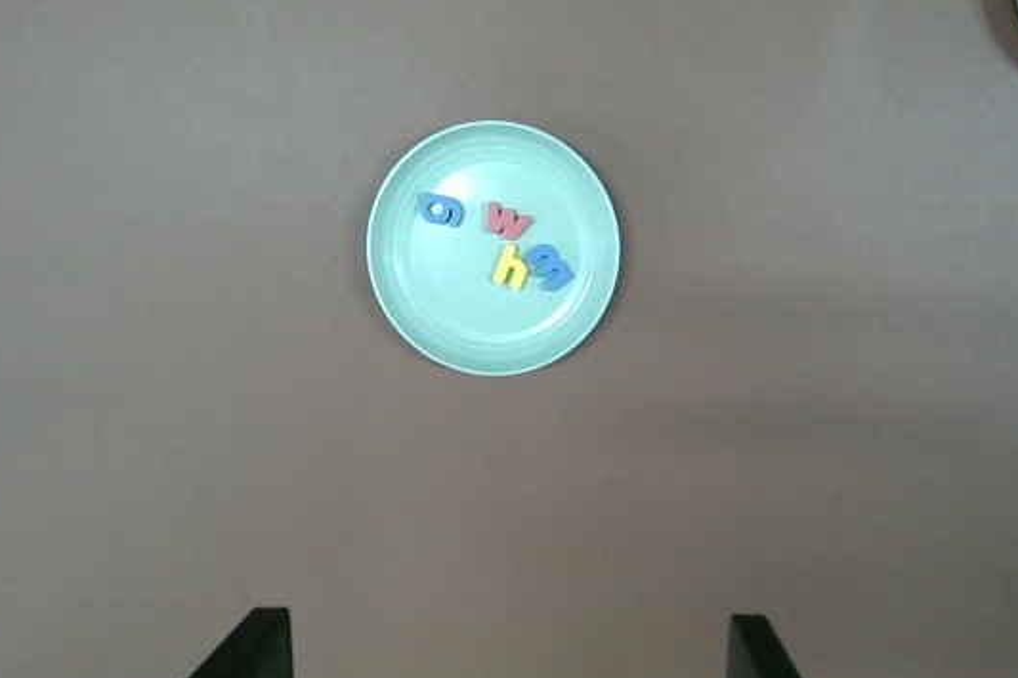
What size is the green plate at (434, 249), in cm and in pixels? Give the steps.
Physical size ≈ 20.0 cm
Opposite edges: (493, 121), (493, 375)
Size in pixels = 375 - 121 = 254 px
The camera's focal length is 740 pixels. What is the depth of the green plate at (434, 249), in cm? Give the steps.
Depth = focal length × physical size / size in pixels = 740 × 20.0 / 254 = 58.3 cm
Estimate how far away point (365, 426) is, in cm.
63.8
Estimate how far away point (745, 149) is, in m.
0.600
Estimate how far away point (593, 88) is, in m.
0.585
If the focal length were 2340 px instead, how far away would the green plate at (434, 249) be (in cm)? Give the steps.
Depth = focal length × physical size / size in pixels = 2340 × 20.0 / 254 = 184.3 cm
